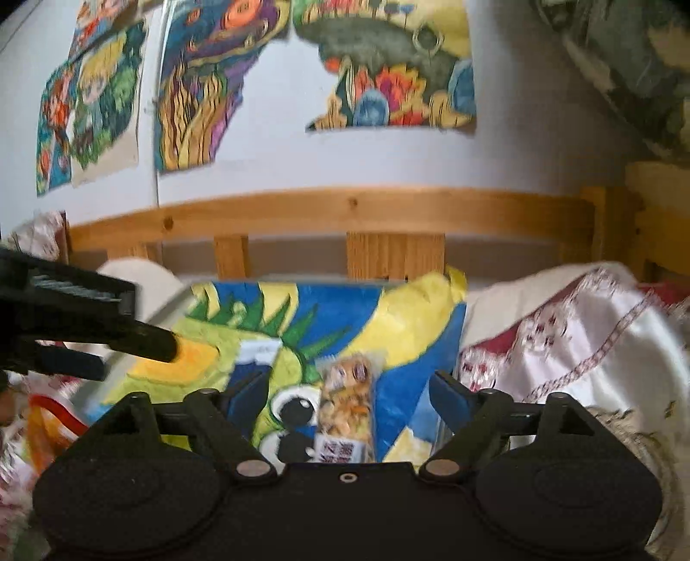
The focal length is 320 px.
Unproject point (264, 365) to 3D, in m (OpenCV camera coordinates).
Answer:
(-0.077, 0.062, 0.282)

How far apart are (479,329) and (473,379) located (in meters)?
0.055

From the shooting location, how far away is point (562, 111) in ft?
1.085

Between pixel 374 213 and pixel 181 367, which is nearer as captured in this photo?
pixel 181 367

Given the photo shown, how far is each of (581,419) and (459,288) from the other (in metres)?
0.219

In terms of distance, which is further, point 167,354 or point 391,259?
point 391,259

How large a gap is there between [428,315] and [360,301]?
76mm

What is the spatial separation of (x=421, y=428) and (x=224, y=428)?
0.156 meters

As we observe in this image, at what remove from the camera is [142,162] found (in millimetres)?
468

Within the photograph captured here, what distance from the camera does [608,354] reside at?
0.159 meters

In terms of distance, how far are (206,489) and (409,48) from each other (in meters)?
0.500

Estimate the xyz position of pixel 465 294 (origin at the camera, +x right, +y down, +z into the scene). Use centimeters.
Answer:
(10.4, -0.2, 27.6)

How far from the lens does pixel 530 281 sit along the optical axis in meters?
0.277

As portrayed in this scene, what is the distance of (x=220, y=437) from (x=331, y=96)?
1.497ft

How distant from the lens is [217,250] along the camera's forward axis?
0.421 metres

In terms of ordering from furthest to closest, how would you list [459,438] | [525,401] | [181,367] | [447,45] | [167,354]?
[447,45] → [181,367] → [525,401] → [167,354] → [459,438]

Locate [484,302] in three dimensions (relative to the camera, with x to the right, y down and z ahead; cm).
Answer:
(12.5, 0.5, 28.2)

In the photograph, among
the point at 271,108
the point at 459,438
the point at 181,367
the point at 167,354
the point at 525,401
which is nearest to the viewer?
the point at 459,438

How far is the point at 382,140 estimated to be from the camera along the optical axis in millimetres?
403

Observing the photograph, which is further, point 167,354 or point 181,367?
point 181,367

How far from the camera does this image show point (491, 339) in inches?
9.59

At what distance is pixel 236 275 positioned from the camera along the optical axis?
0.427m

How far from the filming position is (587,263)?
0.333 meters
